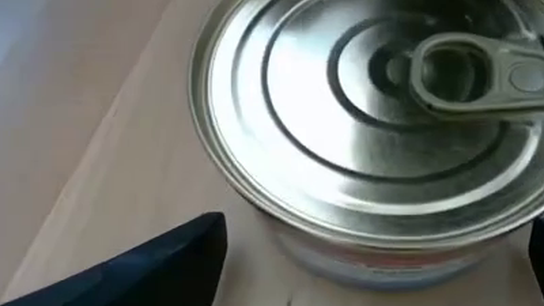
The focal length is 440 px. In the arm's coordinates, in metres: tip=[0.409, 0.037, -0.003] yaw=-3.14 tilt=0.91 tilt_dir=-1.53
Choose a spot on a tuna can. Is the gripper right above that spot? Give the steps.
Tuna can: pixel (399, 78)
Where the gripper would land: (379, 236)
Offset right in the picture ~ 0.004 m
Offset up in the picture ~ 0.022 m
Picture right, in the arm's axes = (cos(yaw), sin(yaw)) = (cos(-3.14), sin(-3.14)) = (-1.000, -0.002)
Picture up, in the arm's axes = (-sin(yaw), cos(yaw)) = (0.002, -1.000)
Move = offset right * picture right + offset up * picture up = 0.004 * (-1.000, -0.002) + 0.022 * (0.002, -1.000) = (-0.004, -0.022) m
Goal = tip + move = (0.409, 0.037) + (-0.004, -0.022) = (0.405, 0.015) m
Distance to move = sqrt((-0.004)**2 + (-0.022)**2) = 0.022 m
Lined up (within 0.02 m)? 0.022 >= 0.02, so no
